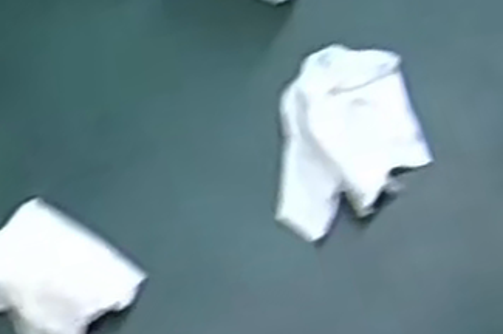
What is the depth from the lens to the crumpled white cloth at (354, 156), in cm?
45.1
